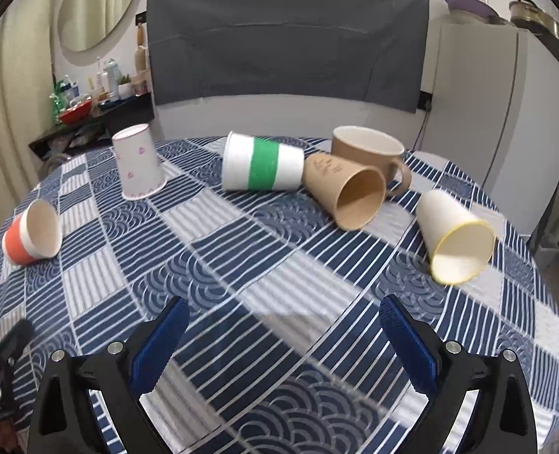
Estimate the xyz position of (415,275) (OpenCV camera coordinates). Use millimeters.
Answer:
(132, 46, 199)

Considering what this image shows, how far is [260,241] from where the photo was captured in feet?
0.756

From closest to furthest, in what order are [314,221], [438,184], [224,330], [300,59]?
[224,330], [314,221], [438,184], [300,59]

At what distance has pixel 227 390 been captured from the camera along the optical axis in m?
0.125

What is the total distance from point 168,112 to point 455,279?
1.139m

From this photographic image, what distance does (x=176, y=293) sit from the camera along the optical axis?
18.1 cm

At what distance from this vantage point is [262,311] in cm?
17.3

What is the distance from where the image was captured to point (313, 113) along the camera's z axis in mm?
888

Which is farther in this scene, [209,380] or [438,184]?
[438,184]

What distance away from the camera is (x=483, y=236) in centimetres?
16.6

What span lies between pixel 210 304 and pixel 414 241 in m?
0.218

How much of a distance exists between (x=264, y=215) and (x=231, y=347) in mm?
150

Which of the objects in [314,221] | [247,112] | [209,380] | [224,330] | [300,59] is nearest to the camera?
[209,380]

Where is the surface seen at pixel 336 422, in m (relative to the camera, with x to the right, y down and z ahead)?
(0.036, 0.123, 0.108)

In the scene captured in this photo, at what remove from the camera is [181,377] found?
0.128 meters

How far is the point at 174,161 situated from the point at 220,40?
2.283 feet

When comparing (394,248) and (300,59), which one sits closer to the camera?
(394,248)

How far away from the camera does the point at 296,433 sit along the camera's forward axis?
0.103m

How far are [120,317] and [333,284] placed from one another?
7.36 inches

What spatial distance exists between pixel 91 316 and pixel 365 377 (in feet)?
0.757

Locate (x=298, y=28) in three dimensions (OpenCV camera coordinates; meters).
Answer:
(0.069, -0.746, 0.655)

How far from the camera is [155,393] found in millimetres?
115

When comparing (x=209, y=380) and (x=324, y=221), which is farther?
(x=324, y=221)
